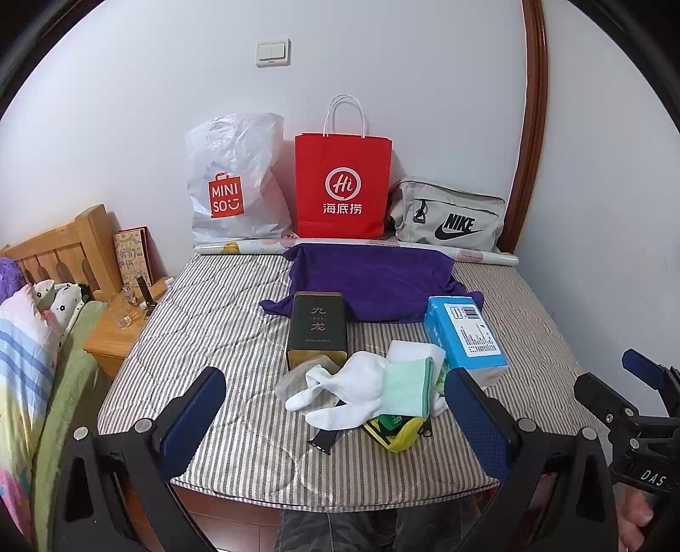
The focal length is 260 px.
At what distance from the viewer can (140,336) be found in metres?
0.39

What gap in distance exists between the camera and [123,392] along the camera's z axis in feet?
0.95

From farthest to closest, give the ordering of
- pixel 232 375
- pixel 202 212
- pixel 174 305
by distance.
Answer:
pixel 202 212 → pixel 174 305 → pixel 232 375

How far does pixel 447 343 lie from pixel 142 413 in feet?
1.51

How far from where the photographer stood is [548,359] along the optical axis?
382 millimetres

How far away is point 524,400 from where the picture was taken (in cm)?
31.7

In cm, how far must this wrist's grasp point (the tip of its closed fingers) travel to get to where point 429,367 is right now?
19.1

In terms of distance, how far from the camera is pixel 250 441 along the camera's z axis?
0.28 m

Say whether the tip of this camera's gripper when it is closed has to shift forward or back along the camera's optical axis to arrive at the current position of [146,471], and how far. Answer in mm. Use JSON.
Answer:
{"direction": "back", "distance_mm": 87}

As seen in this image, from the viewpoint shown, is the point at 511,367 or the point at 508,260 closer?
the point at 511,367

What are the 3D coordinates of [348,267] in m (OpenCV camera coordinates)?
(0.027, -0.060, 0.576)

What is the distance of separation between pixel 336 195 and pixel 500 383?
53.6 cm

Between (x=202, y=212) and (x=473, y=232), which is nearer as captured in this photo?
(x=202, y=212)

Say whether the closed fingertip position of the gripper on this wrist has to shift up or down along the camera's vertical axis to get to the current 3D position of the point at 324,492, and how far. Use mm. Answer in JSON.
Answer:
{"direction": "down", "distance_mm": 188}

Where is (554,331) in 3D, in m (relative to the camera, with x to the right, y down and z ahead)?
(0.511, 0.085, 0.447)

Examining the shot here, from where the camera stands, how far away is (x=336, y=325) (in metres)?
0.36

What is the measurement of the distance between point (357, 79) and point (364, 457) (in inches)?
31.56

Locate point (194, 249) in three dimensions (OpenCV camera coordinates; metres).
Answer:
(-0.360, -0.117, 0.588)

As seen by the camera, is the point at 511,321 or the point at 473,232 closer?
the point at 511,321

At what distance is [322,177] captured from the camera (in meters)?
0.58

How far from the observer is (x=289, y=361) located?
33.7 cm

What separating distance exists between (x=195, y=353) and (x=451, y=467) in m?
0.41

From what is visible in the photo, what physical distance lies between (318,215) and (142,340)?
0.50m

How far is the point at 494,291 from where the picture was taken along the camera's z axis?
554mm

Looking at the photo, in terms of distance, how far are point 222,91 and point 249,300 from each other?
584 mm

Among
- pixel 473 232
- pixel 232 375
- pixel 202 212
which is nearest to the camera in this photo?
pixel 232 375

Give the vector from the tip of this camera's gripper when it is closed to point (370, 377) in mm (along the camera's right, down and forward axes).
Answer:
(40, 61, 163)
